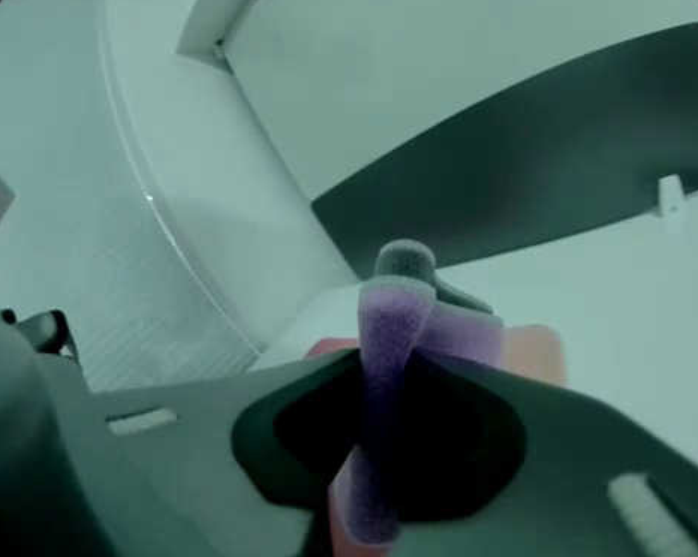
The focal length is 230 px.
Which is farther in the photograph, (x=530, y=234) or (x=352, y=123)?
(x=352, y=123)

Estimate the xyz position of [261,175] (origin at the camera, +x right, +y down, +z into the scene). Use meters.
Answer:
(-0.320, -0.351, 0.743)

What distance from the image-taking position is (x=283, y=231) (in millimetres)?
779

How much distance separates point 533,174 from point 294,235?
730 mm

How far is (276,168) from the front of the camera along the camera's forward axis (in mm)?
788

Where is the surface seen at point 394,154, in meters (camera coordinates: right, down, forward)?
(0.073, -0.208, 0.340)

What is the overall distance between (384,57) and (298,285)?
718 mm

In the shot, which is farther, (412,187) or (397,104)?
(397,104)

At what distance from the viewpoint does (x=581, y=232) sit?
0.25 metres

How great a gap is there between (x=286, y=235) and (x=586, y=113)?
0.83 m

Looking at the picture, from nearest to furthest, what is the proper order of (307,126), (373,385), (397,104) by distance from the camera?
(373,385)
(397,104)
(307,126)

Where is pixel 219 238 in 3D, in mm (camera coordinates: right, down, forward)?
(-380, -105, 629)

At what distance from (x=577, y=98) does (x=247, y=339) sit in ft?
2.86

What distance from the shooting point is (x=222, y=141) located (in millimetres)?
650

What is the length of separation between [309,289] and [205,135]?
0.63m

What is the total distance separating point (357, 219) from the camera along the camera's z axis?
18.46 inches

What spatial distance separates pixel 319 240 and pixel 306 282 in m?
0.18

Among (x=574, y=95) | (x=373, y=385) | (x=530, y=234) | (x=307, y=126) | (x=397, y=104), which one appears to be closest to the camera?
(x=373, y=385)

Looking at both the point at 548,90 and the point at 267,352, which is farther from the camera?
the point at 267,352

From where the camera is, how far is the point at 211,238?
0.61 m

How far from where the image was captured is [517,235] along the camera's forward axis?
0.31 m

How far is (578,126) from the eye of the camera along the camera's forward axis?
164 mm

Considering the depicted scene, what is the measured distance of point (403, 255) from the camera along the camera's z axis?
10.3 cm
